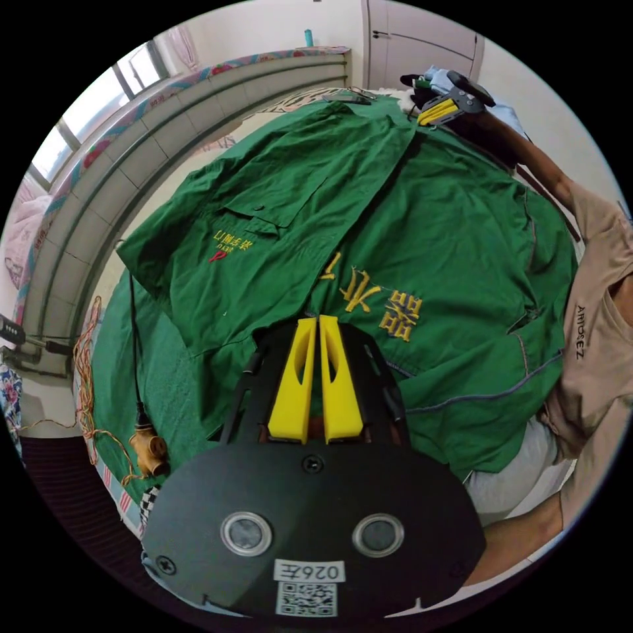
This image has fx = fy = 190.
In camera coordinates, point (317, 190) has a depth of 0.28 meters.
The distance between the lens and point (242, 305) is 0.23 meters.
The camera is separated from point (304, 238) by 0.25 meters.
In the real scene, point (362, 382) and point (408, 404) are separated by 0.14 meters, point to point.
